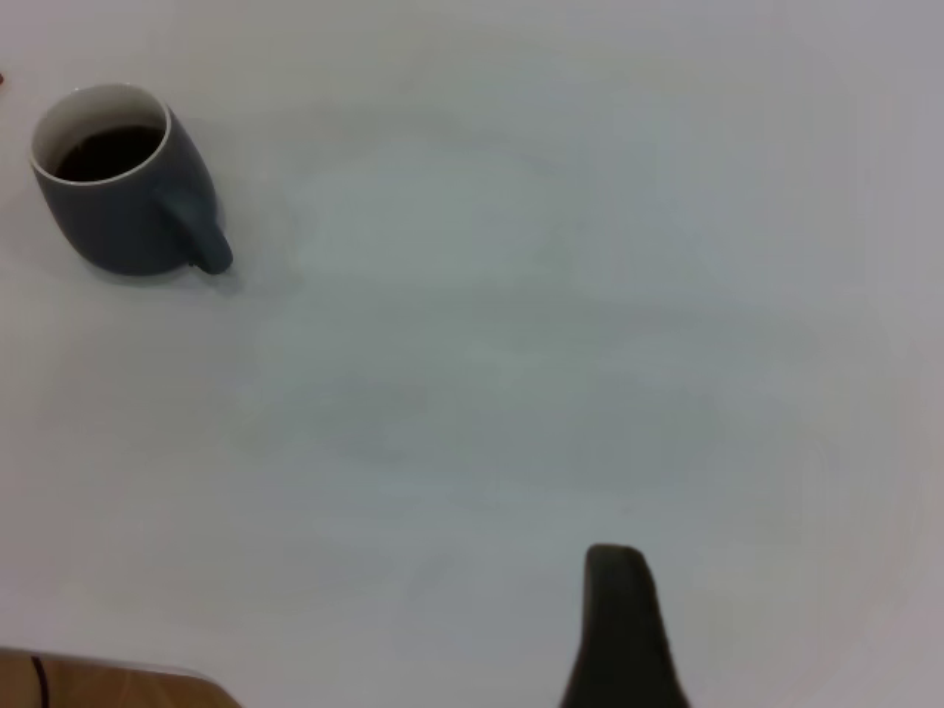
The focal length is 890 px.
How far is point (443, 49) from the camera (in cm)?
69.2
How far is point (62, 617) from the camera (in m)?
0.476
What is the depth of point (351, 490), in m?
0.513
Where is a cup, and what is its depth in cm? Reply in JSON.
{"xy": [126, 185], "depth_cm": 51.9}
